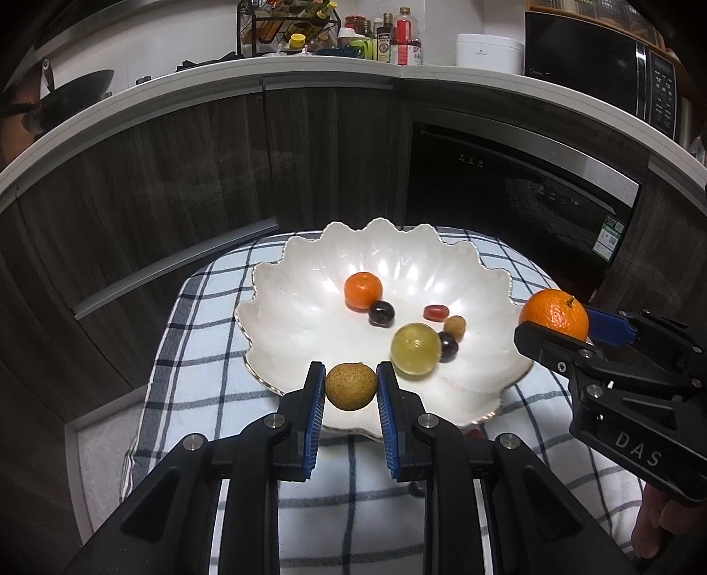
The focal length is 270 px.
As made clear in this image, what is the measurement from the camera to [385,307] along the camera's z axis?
0.942 feet

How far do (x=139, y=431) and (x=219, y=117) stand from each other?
1.764 feet

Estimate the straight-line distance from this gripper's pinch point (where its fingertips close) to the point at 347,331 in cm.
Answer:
16.1

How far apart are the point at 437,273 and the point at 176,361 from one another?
13.01 inches

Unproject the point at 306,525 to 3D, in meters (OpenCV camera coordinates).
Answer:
(-0.032, 0.169, 0.152)

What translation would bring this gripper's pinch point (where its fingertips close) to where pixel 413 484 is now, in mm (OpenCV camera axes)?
(50, 107, 40)

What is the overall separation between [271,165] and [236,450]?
60.1 cm

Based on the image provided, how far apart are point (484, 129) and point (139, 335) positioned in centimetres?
96.4

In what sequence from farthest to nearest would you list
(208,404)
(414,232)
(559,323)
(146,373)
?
(146,373) > (414,232) > (208,404) > (559,323)

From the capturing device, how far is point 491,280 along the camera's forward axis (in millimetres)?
282

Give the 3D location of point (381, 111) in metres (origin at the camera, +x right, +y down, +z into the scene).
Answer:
(0.084, -0.501, 0.586)

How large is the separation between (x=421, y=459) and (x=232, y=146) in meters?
0.592

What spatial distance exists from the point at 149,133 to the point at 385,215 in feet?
2.307

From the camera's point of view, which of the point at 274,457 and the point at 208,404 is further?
the point at 208,404

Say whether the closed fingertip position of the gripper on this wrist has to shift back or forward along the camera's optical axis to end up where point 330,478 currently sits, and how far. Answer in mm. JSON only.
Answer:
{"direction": "forward", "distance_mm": 53}

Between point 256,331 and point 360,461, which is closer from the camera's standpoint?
point 360,461

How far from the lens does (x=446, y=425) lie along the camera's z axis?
7.2 cm

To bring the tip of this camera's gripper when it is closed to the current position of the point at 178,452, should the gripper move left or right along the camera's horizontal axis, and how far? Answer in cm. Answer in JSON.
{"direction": "left", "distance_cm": 4.7}

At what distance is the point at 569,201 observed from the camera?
1.231 ft

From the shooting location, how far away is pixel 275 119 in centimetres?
46.8

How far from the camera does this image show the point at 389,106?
0.588 meters

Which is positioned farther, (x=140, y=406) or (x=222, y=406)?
(x=140, y=406)

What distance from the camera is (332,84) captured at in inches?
18.76

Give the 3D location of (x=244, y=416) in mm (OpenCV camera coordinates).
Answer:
(-95, 105, 219)

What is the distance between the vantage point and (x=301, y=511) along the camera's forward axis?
16.1cm

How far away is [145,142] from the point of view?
334 mm

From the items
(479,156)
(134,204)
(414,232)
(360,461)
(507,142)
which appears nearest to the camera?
(360,461)
